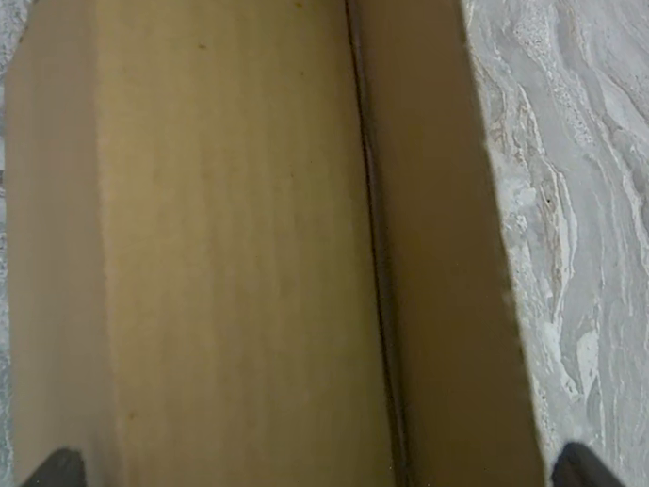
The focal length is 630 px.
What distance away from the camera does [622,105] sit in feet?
1.38

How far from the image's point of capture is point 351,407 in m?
0.12

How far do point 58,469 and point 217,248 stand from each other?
0.119 feet

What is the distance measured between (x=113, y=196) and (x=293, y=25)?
0.146 feet

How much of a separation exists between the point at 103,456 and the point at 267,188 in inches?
1.83

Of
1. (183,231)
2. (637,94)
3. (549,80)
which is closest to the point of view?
(183,231)

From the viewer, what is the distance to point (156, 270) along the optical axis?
0.10 metres

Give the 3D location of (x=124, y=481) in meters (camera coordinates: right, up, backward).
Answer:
(-0.029, -0.031, -0.098)

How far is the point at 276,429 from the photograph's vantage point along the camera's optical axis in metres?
0.11

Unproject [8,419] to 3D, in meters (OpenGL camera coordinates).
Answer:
(-0.108, -0.054, -0.230)

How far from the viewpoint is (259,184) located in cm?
11.1

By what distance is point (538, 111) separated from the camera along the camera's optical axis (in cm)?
37.7

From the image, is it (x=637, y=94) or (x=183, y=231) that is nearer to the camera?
(x=183, y=231)

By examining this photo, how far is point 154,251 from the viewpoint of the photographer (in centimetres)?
10.2

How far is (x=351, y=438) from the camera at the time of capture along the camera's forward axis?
0.12 metres

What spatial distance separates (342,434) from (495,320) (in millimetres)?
38

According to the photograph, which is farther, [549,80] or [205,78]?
[549,80]

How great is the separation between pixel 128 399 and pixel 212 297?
0.061ft

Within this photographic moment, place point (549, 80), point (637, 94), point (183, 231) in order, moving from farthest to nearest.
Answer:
point (637, 94) → point (549, 80) → point (183, 231)

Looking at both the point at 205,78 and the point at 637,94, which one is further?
the point at 637,94

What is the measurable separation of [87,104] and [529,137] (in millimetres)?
316

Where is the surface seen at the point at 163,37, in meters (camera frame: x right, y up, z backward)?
(-0.028, 0.033, -0.104)

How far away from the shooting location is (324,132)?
0.12 meters
